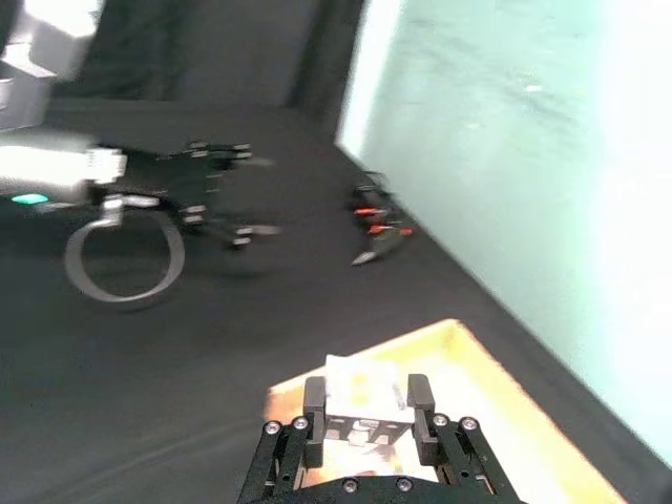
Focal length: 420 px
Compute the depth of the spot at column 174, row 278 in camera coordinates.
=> About 41.3 centimetres
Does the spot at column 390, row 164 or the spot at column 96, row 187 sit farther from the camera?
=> The spot at column 390, row 164
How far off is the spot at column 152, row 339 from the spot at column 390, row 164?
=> About 83.4 centimetres
